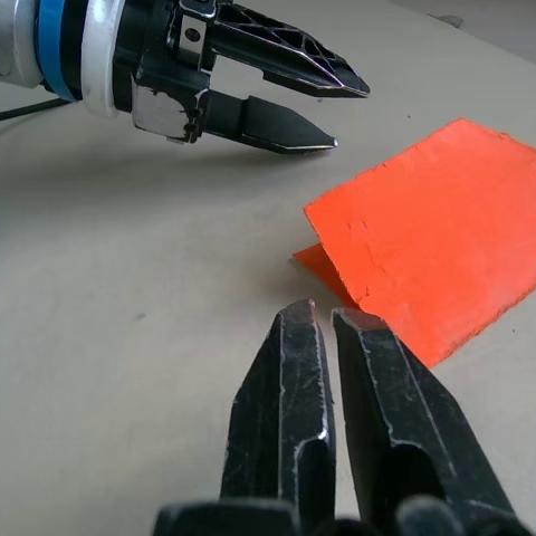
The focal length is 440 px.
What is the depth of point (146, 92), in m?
0.183
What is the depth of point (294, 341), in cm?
7.7
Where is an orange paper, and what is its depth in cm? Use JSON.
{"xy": [446, 233], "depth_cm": 15.6}
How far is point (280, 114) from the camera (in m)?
0.237
